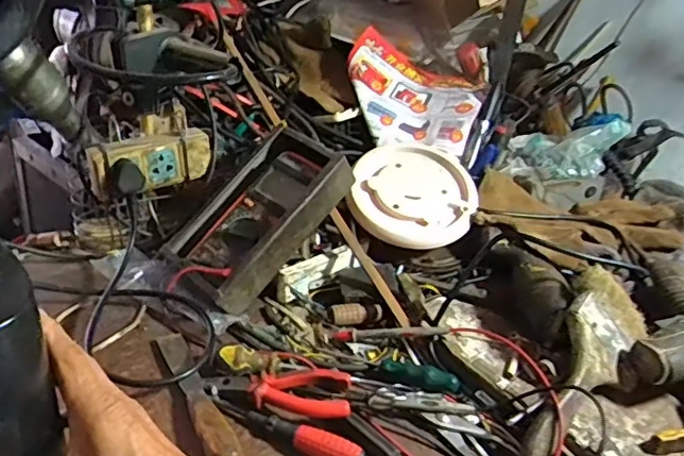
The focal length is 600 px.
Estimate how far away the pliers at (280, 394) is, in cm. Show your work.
Edge pixels: (208, 385), (351, 385)
Physical size parallel to the image plane ≈ 12.5 cm
Size in pixels = 351 - 208 = 143 px
Depth = focal length * physical size / size in pixels = 600 * 12.5 / 143 = 52.4 cm
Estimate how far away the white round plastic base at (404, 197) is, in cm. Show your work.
Edge pixels: (346, 197), (478, 197)
Physical size parallel to the image plane ≈ 16.4 cm
Size in pixels = 478 - 346 = 132 px
Depth = focal length * physical size / size in pixels = 600 * 16.4 / 132 = 74.5 cm
